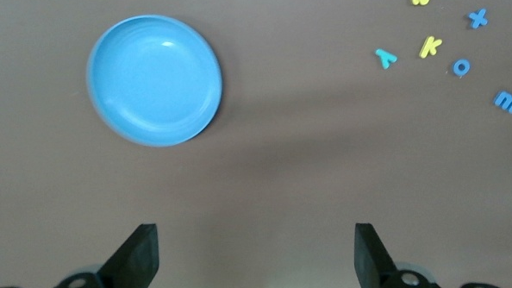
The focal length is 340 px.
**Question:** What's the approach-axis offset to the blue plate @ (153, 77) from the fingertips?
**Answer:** The fingertips would come level with the blue plate @ (153, 77) after a forward move of 35.3 cm.

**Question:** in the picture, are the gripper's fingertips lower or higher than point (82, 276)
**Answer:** The gripper's fingertips are higher in the picture.

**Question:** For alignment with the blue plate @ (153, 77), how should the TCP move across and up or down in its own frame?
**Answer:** The sideways and vertical offset from the gripper's axis to the blue plate @ (153, 77) is 18.1 cm left and 7.4 cm up.

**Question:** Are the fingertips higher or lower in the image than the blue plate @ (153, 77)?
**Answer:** In the image, the fingertips appear lower than the blue plate @ (153, 77).

